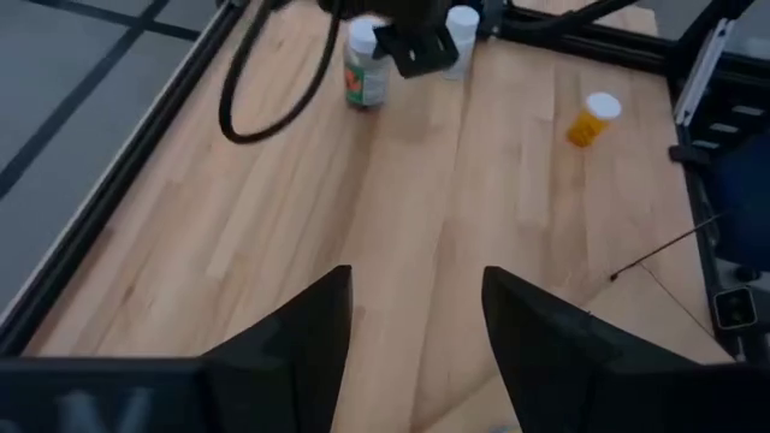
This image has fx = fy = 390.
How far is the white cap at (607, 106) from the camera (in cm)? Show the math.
Physical size ~ 4.6 cm
Edges: (587, 106), (621, 106)
Size in pixels = 621 - 587 = 34 px
Depth = focal length * physical size / size in pixels = 390 * 4.6 / 34 = 52.8 cm
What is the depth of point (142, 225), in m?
0.45
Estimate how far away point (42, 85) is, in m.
1.63
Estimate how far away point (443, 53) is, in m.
0.33
